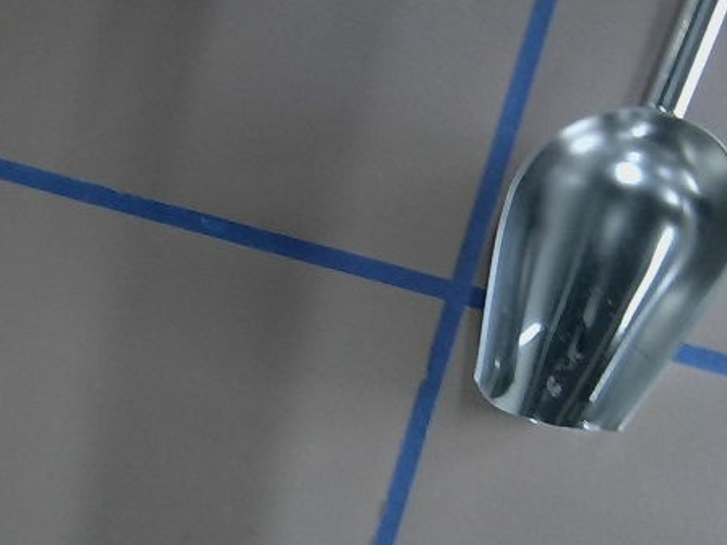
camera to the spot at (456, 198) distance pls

359 millimeters.

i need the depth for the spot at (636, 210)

323 millimeters.

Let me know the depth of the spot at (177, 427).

361 millimeters.

